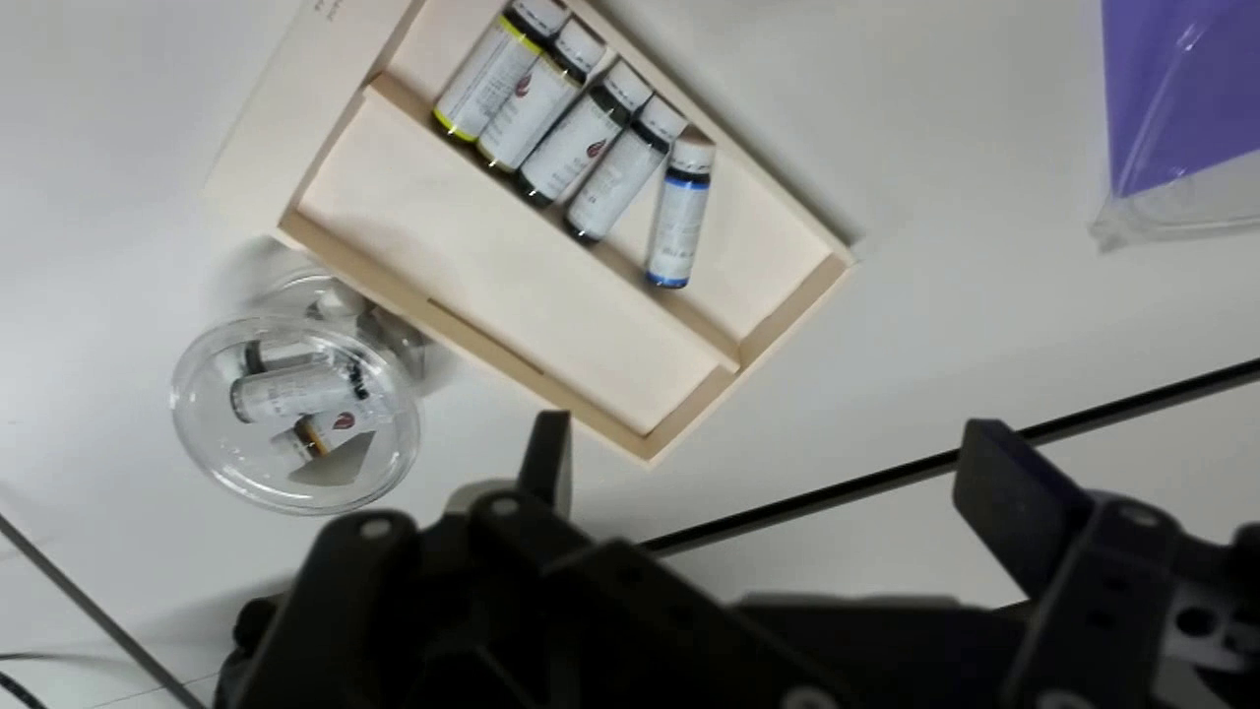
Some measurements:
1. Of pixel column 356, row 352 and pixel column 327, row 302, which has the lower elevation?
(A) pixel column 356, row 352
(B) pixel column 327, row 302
B
